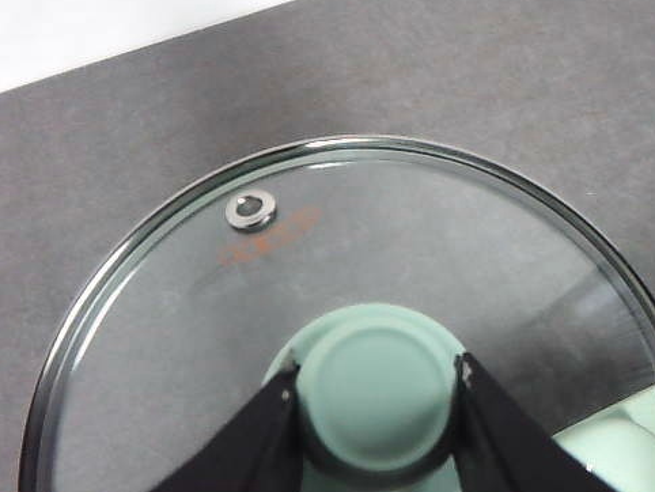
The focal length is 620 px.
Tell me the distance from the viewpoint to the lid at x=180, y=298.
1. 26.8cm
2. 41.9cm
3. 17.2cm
3
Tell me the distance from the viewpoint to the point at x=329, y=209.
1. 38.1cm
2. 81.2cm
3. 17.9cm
3
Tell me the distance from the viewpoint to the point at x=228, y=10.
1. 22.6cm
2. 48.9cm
2
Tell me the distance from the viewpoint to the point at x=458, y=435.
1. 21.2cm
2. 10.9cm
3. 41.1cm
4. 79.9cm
2
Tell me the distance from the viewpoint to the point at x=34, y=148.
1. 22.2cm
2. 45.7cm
2
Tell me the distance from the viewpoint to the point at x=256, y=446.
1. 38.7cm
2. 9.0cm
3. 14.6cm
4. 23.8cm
2
